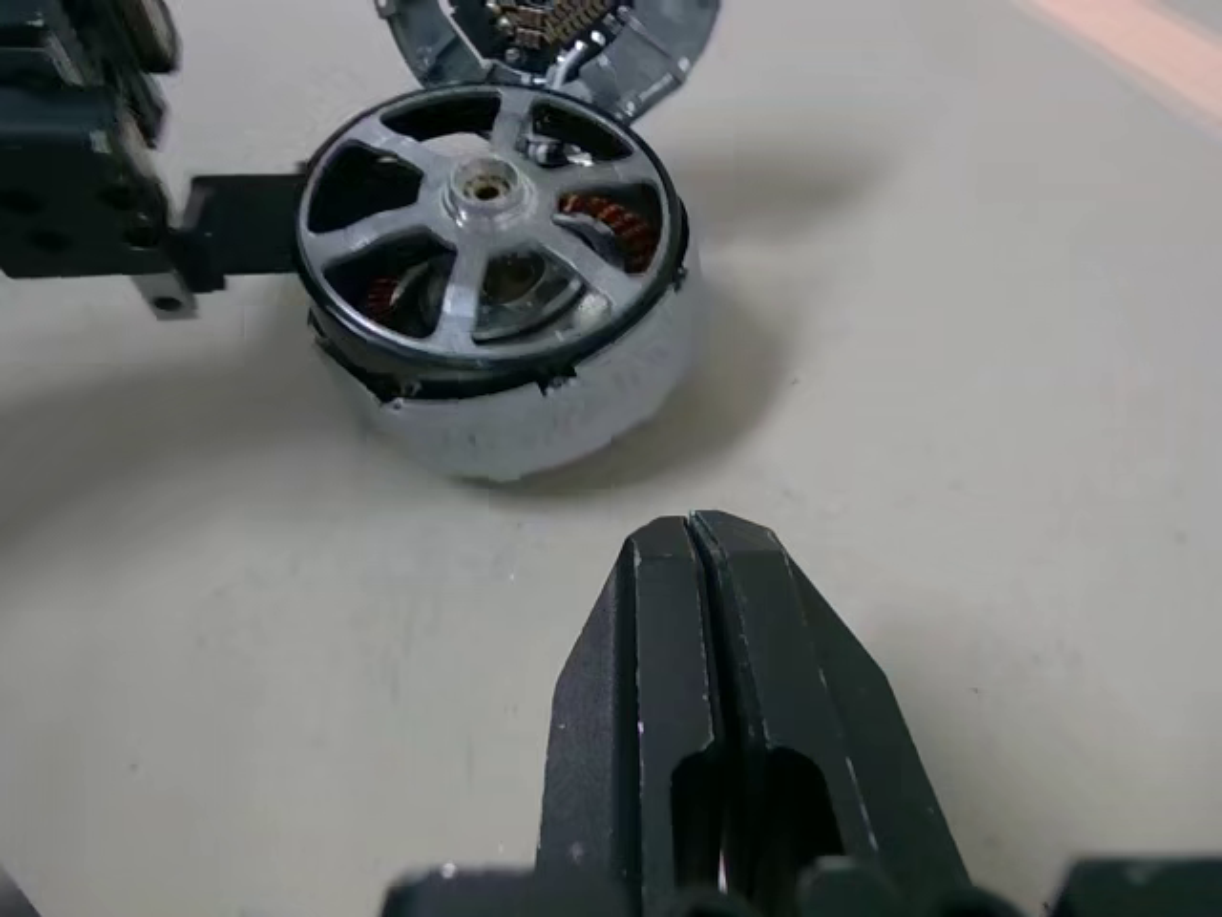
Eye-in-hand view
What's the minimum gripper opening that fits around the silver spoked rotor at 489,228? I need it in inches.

3.2 inches or so.

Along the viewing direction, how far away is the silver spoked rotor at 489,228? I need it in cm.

Roughly 15.6 centimeters from the viewpoint.

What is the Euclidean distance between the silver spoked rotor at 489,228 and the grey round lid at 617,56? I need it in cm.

~6.6 centimeters

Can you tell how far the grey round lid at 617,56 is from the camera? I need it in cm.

The depth is 18.6 centimeters.

